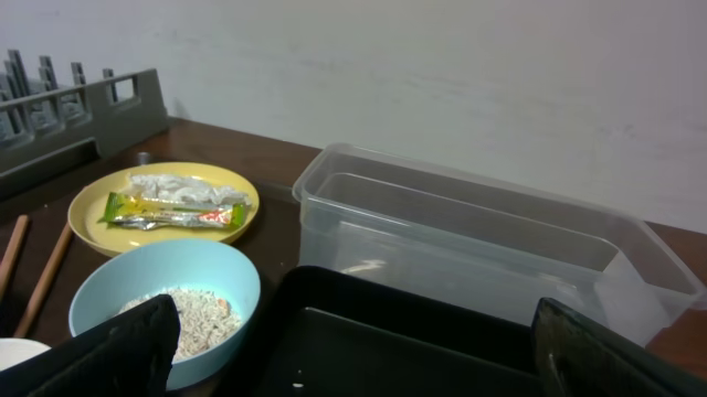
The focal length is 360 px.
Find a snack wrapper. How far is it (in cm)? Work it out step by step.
Position in the image: (136, 213)
Opposite edges: (105, 208), (244, 221)
Apparent size = sqrt((244 - 105)**2 + (221 - 208)**2) = 140 px
True size ~ 13.9 cm
Depth = focal length * true size / apparent size = 360 * 13.9 / 140 = 35.7 cm
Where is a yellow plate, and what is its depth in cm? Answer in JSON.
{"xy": [114, 240], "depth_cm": 34.6}
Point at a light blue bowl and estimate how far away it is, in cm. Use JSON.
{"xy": [200, 264], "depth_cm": 30.3}
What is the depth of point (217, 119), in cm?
64.2
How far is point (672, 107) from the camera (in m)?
0.504
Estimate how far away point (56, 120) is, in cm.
41.6
